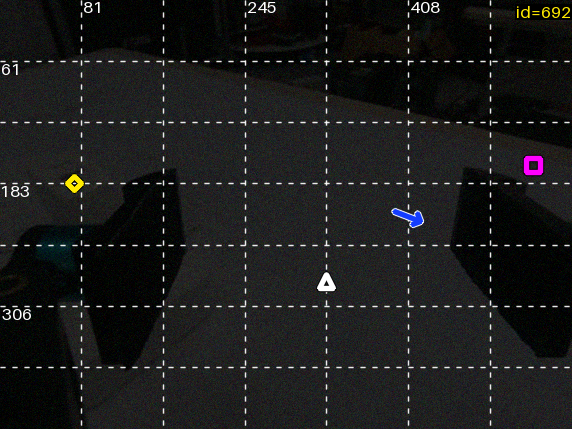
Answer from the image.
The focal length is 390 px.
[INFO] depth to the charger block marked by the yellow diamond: 18.8 centimeters
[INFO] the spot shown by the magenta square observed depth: 35.5 centimeters
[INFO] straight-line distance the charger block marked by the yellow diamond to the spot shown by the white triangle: 15.1 centimeters
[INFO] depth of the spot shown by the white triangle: 24.3 centimeters
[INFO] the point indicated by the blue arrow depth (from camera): 29.1 centimeters
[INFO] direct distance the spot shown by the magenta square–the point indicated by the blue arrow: 15.1 centimeters
